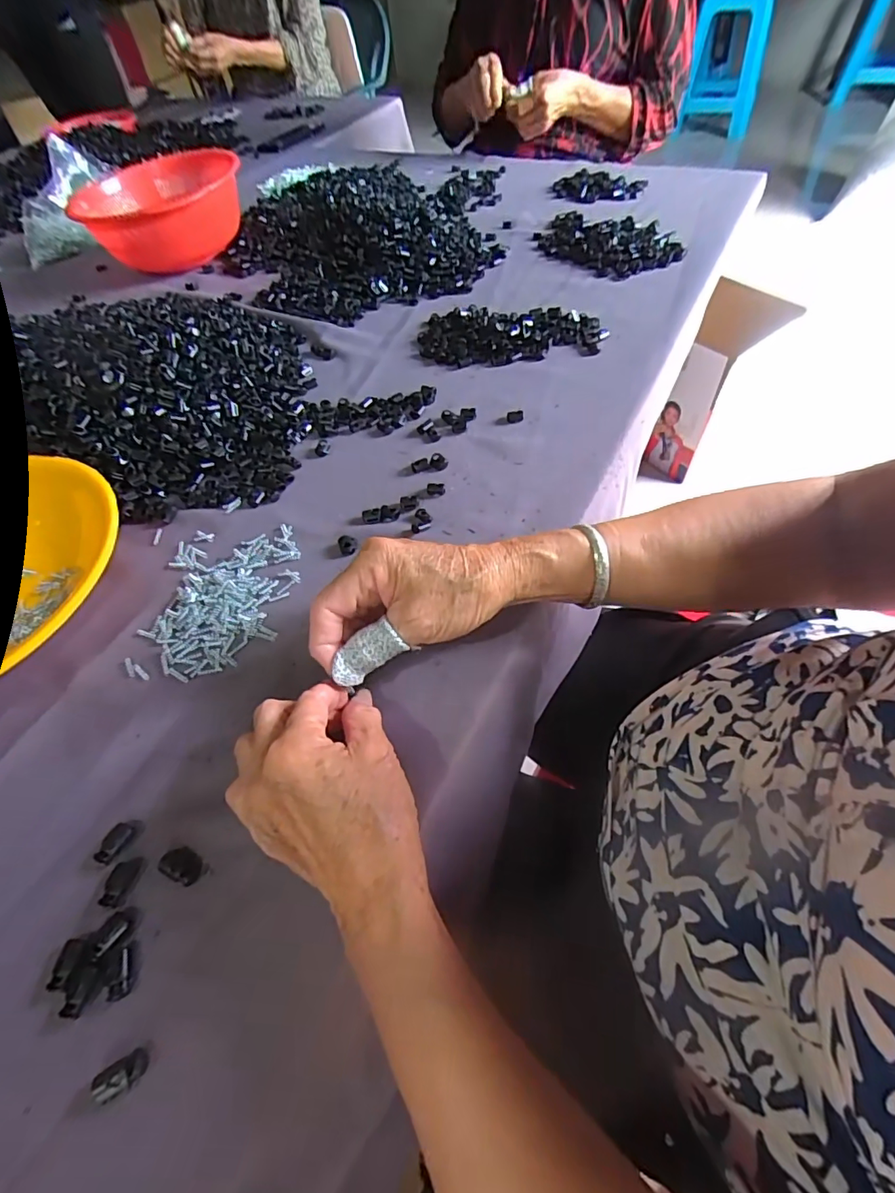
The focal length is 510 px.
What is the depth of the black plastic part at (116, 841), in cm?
28.0
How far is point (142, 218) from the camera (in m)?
0.671
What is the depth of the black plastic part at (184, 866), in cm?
27.3
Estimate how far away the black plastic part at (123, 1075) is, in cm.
22.6
